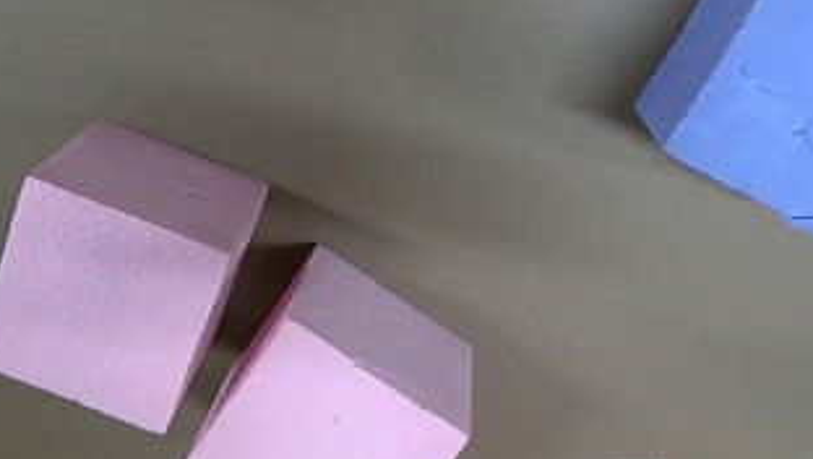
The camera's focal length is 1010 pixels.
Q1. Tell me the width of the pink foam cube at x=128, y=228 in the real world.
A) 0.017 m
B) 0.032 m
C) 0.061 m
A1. C

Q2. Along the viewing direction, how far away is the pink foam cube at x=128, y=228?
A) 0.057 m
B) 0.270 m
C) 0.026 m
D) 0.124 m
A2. B

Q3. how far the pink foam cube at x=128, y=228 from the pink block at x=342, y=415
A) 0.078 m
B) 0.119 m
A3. A

